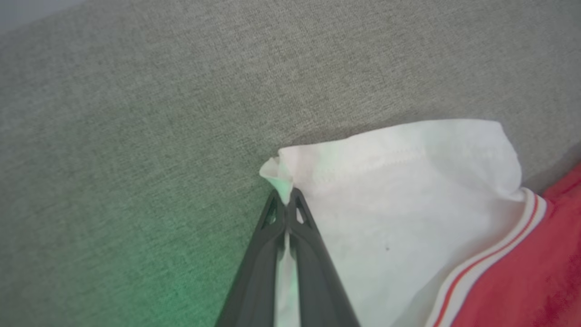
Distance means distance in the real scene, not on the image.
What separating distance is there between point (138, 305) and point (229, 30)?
14.0cm

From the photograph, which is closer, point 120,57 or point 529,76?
point 120,57

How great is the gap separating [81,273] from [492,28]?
0.286m

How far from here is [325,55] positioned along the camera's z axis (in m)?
0.124

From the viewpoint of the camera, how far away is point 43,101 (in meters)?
0.096

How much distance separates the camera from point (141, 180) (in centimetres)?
10.2

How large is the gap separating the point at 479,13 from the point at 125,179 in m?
0.246

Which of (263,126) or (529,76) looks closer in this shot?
(263,126)

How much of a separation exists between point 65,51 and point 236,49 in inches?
3.10

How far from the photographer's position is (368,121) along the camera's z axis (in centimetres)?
12.7

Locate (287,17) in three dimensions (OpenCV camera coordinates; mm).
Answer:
(0, -79, 126)

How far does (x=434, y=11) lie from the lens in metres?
0.144

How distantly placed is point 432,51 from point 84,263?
0.219 metres

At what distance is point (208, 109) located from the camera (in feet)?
0.361

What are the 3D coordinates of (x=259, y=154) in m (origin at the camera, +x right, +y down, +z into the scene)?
(-0.014, -0.001, 0.114)

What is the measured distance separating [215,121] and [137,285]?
8.3 centimetres

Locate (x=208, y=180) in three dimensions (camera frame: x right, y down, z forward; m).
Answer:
(-0.038, 0.012, 0.108)

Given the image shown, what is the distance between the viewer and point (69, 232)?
0.094m

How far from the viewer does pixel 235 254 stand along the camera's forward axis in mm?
108

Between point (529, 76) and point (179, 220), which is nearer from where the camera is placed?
point (179, 220)

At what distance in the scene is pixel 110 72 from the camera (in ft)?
0.334
